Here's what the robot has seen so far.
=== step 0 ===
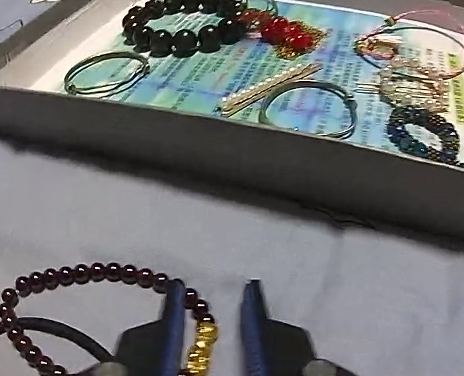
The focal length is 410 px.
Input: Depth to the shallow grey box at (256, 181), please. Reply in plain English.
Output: Seen from the camera, the shallow grey box at (256, 181) lies at a depth of 150 mm.
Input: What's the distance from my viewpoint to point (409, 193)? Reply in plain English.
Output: The distance from the camera to point (409, 193) is 127 mm.
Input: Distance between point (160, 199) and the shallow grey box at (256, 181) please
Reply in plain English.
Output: Point (160, 199) and the shallow grey box at (256, 181) are 37 mm apart.
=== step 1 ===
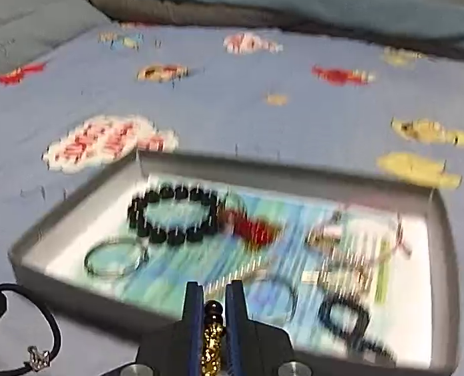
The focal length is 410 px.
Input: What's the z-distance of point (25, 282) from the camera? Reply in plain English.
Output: Point (25, 282) lies at roughly 259 mm from the camera.
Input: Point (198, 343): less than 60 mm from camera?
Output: Nope.
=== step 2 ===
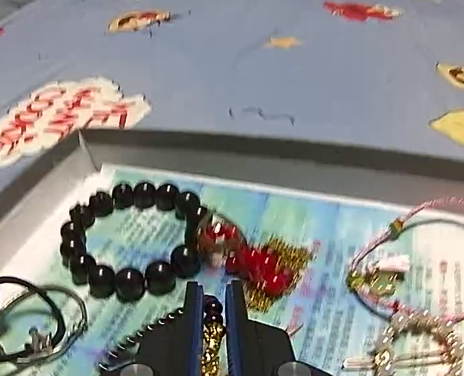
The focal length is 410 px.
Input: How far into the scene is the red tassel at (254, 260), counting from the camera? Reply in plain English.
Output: Along the camera's viewing axis, the red tassel at (254, 260) is 188 mm out.
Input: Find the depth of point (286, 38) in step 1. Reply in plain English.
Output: The z-distance from the camera to point (286, 38) in step 1 is 1043 mm.
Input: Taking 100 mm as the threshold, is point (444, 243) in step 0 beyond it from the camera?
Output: Yep.
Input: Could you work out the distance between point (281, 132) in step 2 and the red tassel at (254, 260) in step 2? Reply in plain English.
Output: The 3D distance between point (281, 132) in step 2 and the red tassel at (254, 260) in step 2 comes to 131 mm.
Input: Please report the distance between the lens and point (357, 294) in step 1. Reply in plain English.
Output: Relative to the camera, point (357, 294) in step 1 sits at a depth of 266 mm.
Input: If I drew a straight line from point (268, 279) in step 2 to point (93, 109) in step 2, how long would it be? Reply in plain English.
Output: Between point (268, 279) in step 2 and point (93, 109) in step 2, the distance is 246 mm.
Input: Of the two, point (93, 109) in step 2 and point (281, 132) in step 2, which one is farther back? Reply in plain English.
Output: Of the two, point (93, 109) in step 2 and point (281, 132) in step 2, the farther is point (93, 109) in step 2.
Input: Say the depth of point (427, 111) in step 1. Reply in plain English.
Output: The photo places point (427, 111) in step 1 at a depth of 604 mm.
